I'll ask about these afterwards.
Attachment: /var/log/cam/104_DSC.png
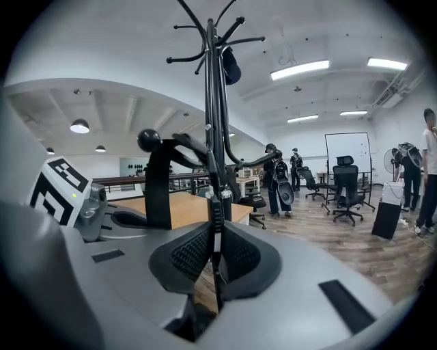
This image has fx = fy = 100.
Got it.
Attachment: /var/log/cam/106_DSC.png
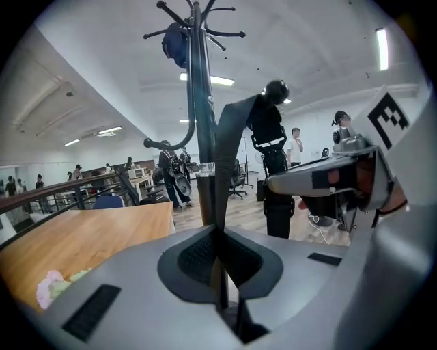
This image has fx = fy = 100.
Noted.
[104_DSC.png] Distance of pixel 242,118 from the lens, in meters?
2.98
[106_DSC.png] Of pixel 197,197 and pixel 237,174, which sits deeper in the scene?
pixel 197,197
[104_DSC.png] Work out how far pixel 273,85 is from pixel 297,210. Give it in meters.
3.50
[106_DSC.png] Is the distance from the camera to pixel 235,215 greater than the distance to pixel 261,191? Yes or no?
no
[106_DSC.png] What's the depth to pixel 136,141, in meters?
4.10
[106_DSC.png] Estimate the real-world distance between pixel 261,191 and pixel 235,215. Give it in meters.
0.87
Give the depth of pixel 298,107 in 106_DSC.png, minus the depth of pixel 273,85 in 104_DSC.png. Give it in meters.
0.71
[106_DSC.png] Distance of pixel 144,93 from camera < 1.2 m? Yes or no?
no
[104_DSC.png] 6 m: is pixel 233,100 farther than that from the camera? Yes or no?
no
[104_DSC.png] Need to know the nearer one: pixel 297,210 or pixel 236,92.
pixel 297,210
